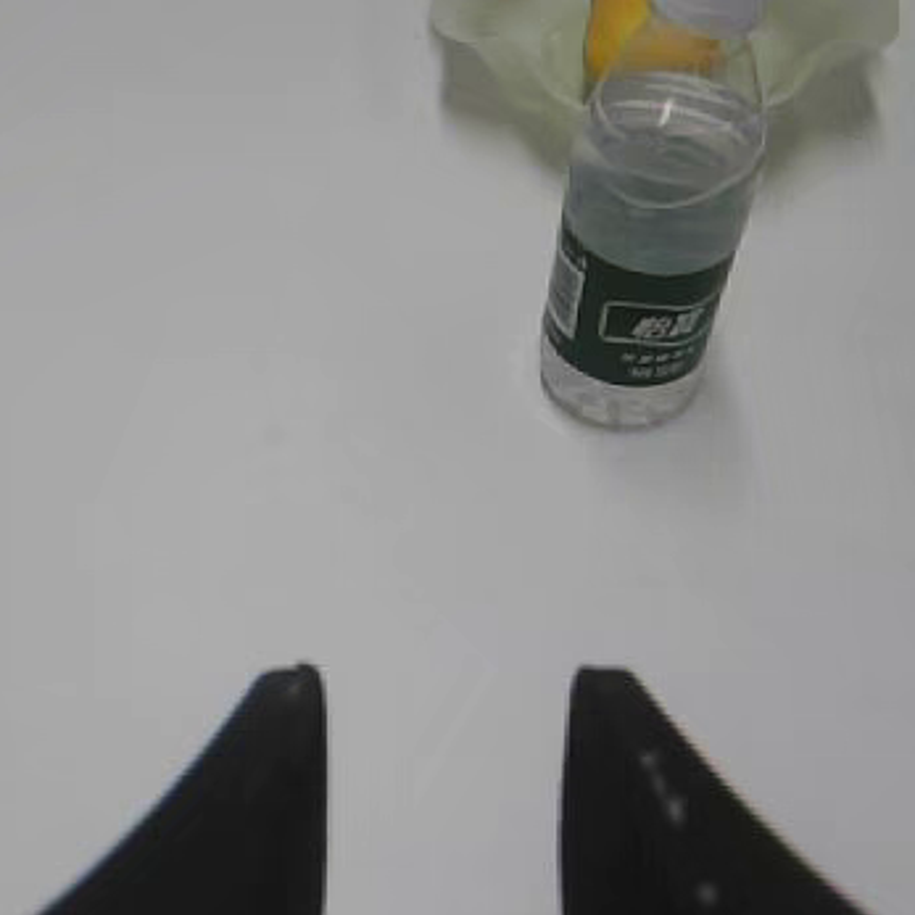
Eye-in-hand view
On the horizontal axis of the image, the bottle is positioned relative to the gripper on the right.
best vertical move in the frame to get away from the bottle: down
